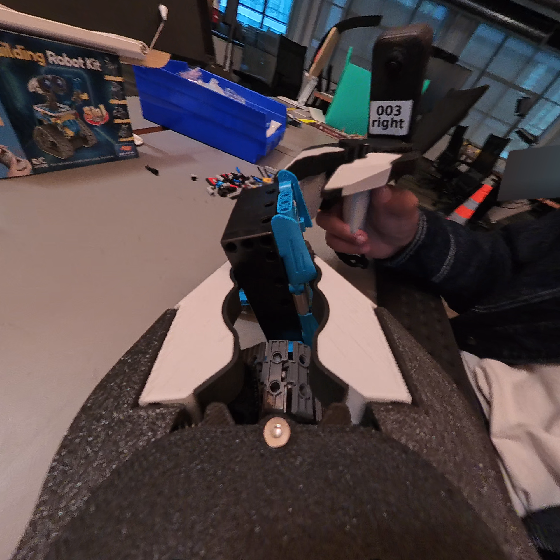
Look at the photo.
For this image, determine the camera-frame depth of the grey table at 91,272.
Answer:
I'd say 21.7 centimetres.
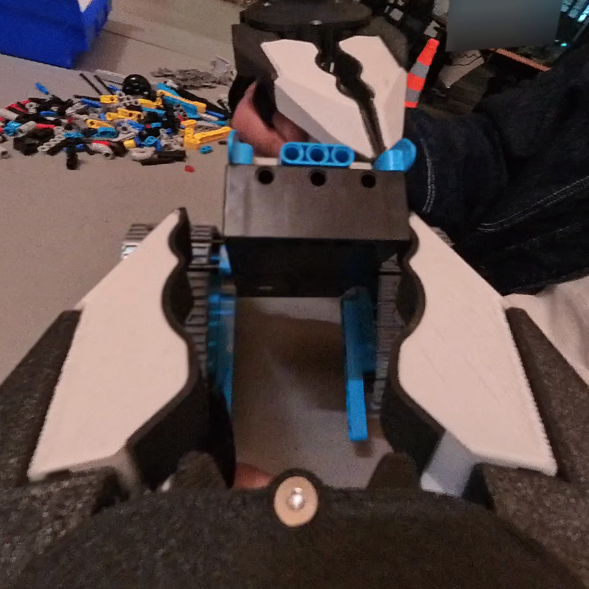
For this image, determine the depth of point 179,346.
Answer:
I'd say 8.1 centimetres.
